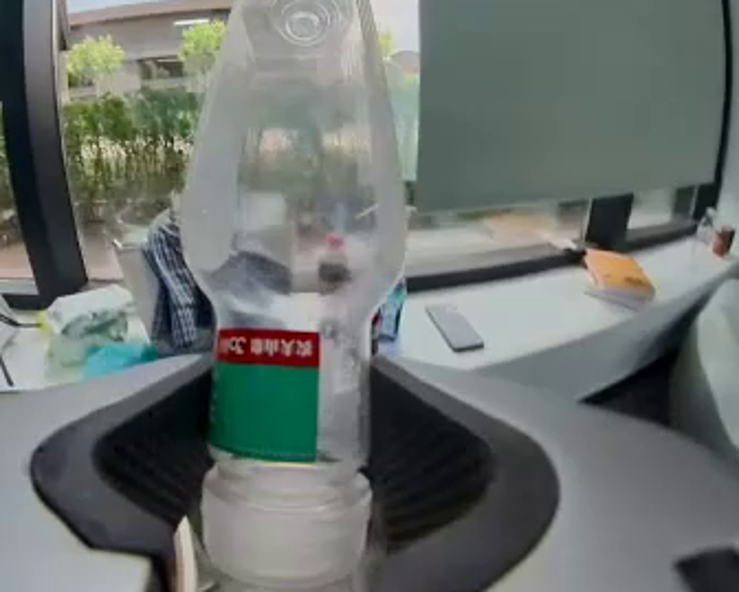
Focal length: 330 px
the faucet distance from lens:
Faucet not visible.
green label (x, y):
<271, 392>
